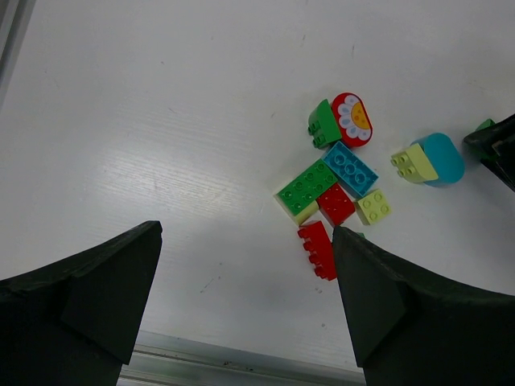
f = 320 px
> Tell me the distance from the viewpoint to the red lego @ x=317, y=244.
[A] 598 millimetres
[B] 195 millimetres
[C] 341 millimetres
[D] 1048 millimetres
C
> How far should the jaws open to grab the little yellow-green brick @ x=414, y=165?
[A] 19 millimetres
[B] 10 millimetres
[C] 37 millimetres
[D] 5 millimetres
C
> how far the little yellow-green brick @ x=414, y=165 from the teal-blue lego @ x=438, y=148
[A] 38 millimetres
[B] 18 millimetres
A
